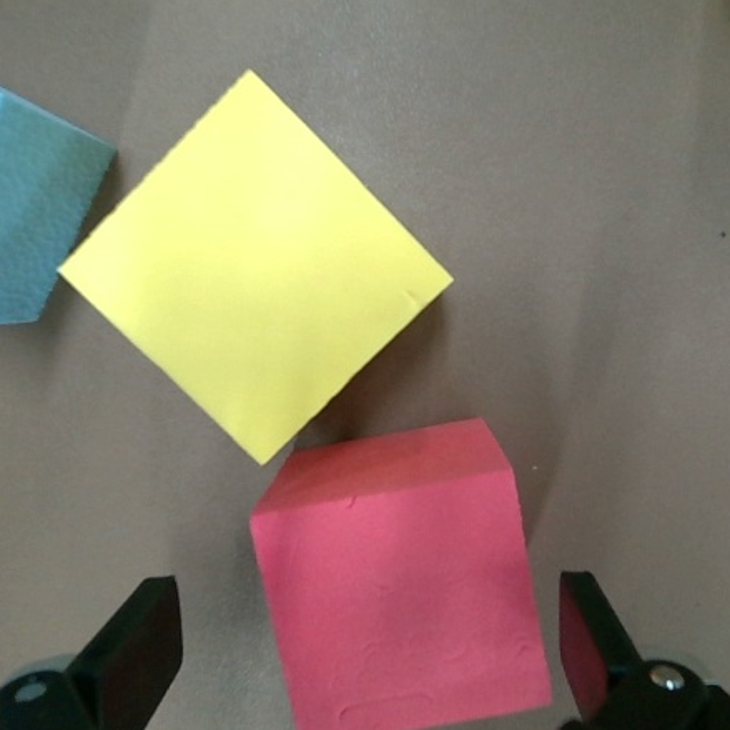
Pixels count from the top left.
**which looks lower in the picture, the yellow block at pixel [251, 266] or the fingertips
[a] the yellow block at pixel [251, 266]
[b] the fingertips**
b

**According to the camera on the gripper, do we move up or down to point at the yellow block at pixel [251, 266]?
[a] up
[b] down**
a

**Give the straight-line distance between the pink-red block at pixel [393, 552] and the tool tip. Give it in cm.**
2.2 centimeters

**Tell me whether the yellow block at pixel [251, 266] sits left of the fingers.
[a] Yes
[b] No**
a

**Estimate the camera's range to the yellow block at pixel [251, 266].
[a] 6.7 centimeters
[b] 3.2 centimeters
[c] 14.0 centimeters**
c

